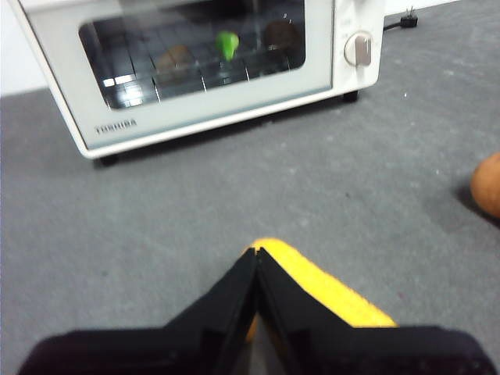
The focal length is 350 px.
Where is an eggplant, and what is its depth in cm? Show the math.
Position in the image: (228, 43)
Opposite edges: (221, 54), (231, 32)
Span in the image = sqrt((231 - 221)^2 + (54 - 32)^2) = 24 px
True span ≈ 2.4 cm
Depth = focal length * true span / span in the image = 350 * 2.4 / 24 = 35.0 cm
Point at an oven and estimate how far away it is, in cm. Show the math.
Position in the image: (195, 113)
Opposite edges: (46, 80), (376, 80)
Span in the image = 376 - 46 = 330 px
True span ≈ 36.7 cm
Depth = focal length * true span / span in the image = 350 * 36.7 / 330 = 38.9 cm
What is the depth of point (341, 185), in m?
0.34
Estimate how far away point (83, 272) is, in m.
0.29
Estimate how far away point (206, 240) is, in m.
0.30
